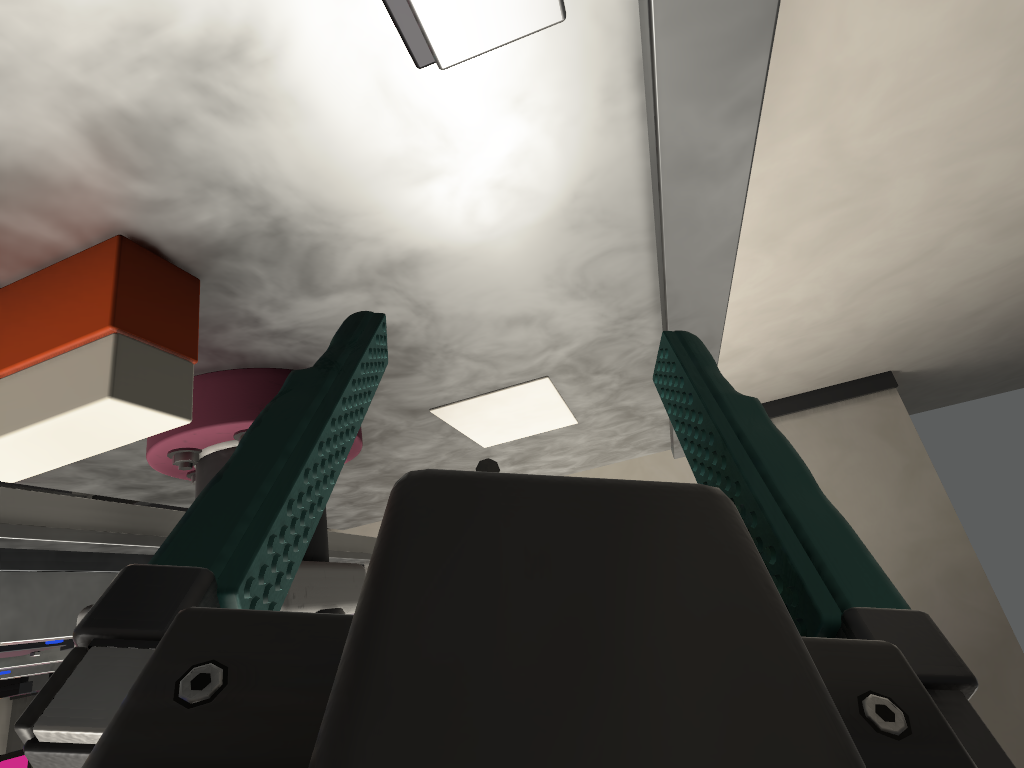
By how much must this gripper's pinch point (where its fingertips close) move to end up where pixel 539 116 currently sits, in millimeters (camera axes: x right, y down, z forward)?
(10, -114, 93)

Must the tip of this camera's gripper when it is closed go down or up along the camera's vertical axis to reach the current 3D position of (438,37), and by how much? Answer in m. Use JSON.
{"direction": "up", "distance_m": 0.111}

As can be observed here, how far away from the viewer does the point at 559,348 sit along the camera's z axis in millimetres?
503

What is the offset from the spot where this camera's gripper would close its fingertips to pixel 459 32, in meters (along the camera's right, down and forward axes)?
(-0.022, -0.112, 0.028)

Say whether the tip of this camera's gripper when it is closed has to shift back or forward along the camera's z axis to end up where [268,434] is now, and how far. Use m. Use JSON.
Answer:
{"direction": "back", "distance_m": 0.062}

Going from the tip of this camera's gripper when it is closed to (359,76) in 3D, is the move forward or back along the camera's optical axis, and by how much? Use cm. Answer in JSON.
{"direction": "forward", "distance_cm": 5.8}

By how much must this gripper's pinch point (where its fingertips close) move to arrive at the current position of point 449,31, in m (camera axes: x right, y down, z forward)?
(-0.025, -0.112, 0.027)

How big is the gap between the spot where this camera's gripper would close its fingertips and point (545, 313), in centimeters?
27.5

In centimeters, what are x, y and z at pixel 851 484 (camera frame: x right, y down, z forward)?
(231.2, 68.4, 380.0)

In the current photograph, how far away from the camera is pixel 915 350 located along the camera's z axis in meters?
3.59

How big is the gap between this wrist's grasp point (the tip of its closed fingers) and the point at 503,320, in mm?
271

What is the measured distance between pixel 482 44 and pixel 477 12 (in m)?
0.01

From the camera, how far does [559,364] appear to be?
537mm

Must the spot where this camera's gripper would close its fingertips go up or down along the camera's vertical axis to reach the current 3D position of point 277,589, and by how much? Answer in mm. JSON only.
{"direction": "down", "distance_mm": 45}

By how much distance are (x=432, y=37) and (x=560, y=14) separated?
0.150 feet

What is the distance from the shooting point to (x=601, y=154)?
0.29 metres

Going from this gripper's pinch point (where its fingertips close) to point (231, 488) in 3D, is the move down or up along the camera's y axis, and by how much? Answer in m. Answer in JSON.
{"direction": "down", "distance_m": 0.029}

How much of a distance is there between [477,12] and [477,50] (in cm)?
1.4

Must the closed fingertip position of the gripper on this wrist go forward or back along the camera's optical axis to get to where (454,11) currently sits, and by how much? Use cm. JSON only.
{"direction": "forward", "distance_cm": 2.1}

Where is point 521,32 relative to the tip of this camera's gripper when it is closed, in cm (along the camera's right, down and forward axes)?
(0.0, -11.5, 3.2)
